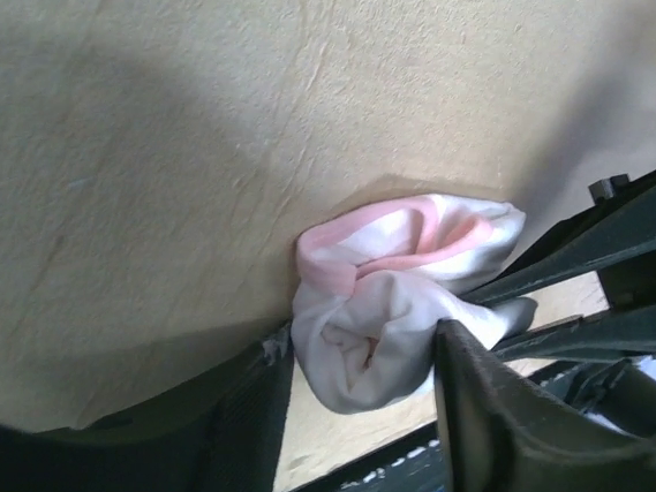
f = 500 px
### Relative to the camera, is point 396,68 farther off than point 247,54? Reply YES or NO.
YES

### Guess how far point 431,135 is from the lens.
Approximately 14.6cm

### If I drew a straight line from point 247,54 to point 210,112, how long would it be?
Approximately 1.4cm

### the depth at point 155,157?
Approximately 10.2cm

### Range to point 603,228?
Approximately 15.0cm

### So how far is point 155,157 from point 44,424?
Approximately 6.7cm

### Depth of point 44,424 from the viewer?
Approximately 12.0cm

### What's the depth to point 210,112?
Approximately 10.4cm

